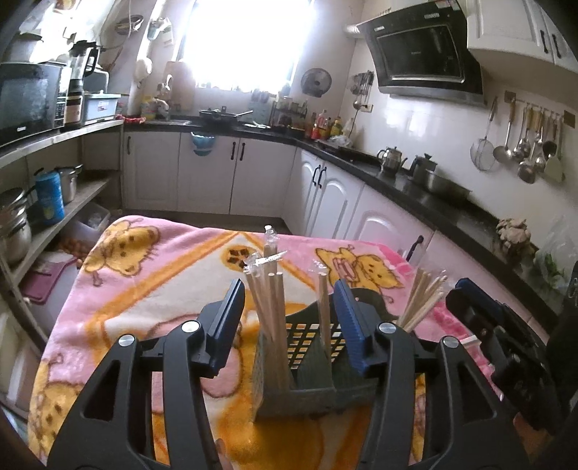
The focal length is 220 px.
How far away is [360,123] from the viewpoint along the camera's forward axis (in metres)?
1.720

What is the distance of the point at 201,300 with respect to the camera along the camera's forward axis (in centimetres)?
34.1

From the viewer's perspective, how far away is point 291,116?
1.841 m

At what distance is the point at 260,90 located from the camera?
68.02 inches

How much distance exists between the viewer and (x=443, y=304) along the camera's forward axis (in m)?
0.455

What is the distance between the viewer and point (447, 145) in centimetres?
95.7

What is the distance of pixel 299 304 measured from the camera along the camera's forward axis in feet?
1.277

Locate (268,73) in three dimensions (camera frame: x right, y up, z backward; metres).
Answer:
(-0.195, 1.516, -1.712)

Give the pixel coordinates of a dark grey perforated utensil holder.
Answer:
[307,367]

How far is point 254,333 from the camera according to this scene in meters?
0.308

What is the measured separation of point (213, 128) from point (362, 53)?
1.637 m

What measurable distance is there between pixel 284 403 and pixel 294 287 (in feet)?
0.875

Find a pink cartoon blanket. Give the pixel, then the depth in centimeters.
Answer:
(150, 290), 32.3 centimeters

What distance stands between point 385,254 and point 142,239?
2.136 ft

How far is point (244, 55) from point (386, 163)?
1.663 metres

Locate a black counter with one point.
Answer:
(406,186)

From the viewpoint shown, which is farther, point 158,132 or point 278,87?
point 278,87

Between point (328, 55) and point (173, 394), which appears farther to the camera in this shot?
point (328, 55)

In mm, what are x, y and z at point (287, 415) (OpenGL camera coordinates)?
(-1, -215, -203)

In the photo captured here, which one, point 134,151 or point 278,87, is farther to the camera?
point 278,87

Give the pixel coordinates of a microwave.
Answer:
(26,96)
